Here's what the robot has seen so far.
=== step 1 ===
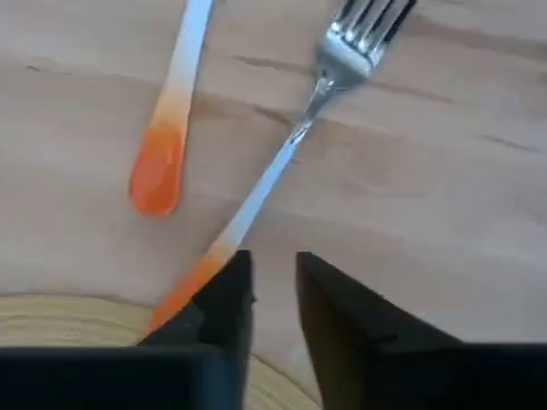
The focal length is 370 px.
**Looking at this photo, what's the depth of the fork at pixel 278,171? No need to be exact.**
167mm

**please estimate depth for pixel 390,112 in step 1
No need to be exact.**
167mm

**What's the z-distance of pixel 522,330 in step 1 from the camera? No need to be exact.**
180mm

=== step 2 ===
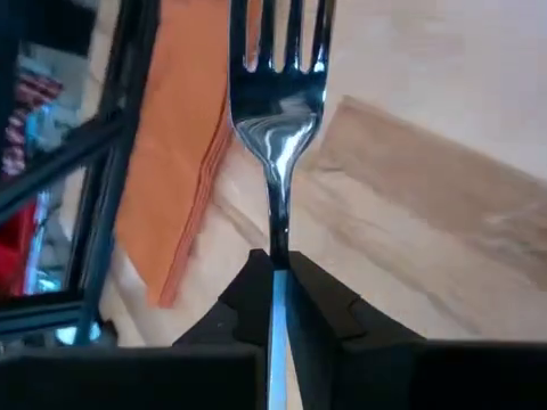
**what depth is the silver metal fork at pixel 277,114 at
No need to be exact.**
98mm

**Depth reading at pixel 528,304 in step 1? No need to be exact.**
179mm

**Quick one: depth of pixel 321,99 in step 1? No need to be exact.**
165mm

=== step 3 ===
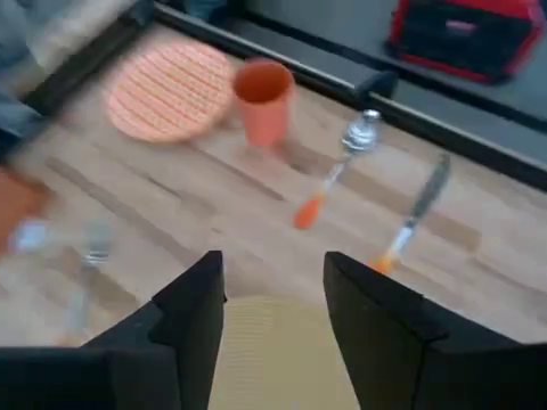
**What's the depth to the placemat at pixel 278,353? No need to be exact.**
419mm

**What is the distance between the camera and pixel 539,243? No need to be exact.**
471mm

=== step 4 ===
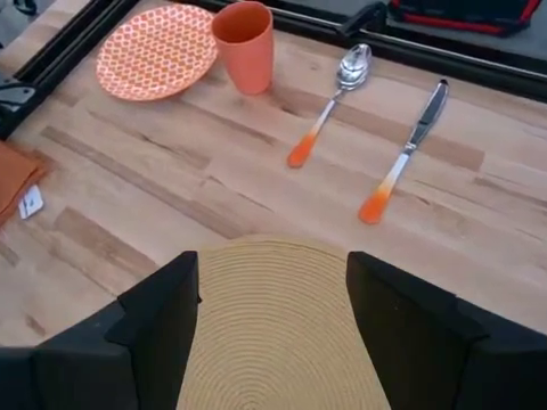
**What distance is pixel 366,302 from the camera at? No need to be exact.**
97mm

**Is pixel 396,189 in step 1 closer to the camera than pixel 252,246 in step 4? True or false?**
true

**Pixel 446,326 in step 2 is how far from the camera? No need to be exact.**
156mm

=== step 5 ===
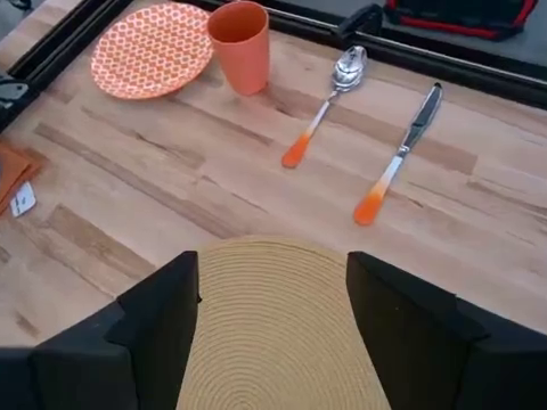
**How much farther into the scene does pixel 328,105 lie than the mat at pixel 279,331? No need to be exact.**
126mm

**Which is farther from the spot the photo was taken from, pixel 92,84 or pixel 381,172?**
pixel 92,84

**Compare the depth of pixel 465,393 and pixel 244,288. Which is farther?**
pixel 244,288

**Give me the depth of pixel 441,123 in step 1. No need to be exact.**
169mm

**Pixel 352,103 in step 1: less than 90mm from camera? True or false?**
false

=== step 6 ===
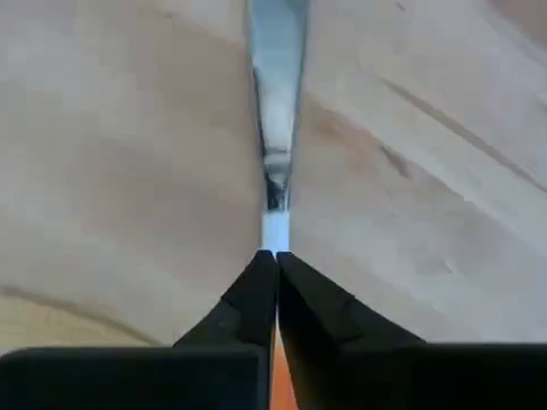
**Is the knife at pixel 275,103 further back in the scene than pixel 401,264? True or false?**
false

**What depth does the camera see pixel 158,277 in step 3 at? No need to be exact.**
466mm

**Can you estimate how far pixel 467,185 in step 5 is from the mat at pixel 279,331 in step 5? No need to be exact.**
270mm

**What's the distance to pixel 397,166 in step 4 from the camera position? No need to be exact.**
458mm

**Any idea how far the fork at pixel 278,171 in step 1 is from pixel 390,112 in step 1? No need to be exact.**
55mm

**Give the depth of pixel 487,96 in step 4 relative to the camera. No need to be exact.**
489mm

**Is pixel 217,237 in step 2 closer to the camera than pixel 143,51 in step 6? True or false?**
false

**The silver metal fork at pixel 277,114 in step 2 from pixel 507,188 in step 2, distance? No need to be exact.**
97mm

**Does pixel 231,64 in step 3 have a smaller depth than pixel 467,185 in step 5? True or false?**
false

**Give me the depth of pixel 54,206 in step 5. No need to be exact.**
488mm

